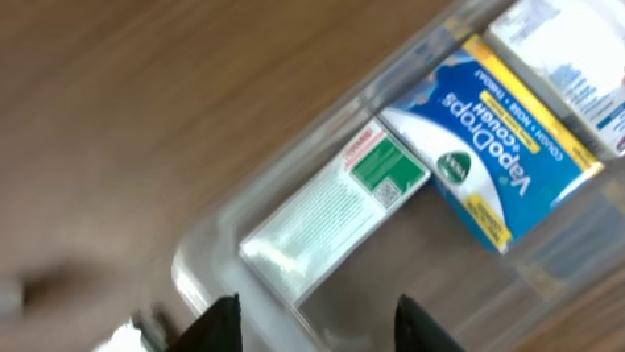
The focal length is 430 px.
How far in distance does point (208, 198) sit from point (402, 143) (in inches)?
5.54

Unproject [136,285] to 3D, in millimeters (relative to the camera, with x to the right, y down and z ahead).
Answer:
(-124, 77, 306)

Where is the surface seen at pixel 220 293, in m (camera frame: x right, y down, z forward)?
(-0.063, 0.081, 0.298)

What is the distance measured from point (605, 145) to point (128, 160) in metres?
0.311

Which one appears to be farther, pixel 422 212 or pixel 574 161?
pixel 422 212

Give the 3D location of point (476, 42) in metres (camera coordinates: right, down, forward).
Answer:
(0.102, -0.082, 0.260)

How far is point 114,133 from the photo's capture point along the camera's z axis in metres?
0.319

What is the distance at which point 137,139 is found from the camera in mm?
317

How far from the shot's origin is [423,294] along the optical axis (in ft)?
0.924

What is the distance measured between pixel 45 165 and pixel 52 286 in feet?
0.294

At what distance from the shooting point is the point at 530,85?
0.250m

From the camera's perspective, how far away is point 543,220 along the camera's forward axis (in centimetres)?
27.6

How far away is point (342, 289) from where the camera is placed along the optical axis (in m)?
0.288

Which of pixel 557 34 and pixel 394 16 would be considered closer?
pixel 557 34

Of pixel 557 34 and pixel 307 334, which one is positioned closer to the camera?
pixel 557 34

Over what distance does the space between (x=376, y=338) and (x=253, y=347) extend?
8.3 cm

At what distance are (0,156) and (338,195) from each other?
264 millimetres

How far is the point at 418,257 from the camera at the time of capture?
0.284m

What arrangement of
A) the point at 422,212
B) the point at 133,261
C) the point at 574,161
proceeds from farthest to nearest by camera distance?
the point at 133,261 > the point at 422,212 > the point at 574,161

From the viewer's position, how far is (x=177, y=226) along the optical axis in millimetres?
307

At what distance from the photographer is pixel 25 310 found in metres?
0.315

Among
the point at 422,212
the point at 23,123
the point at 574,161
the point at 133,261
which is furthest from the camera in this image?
the point at 23,123
